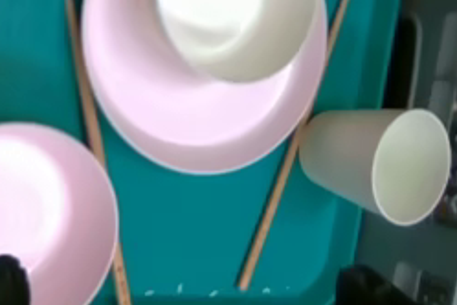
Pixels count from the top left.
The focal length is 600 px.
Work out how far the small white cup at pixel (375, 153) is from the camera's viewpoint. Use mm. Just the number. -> 376
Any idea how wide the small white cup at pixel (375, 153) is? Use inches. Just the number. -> 2.6
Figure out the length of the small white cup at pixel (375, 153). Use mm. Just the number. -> 101
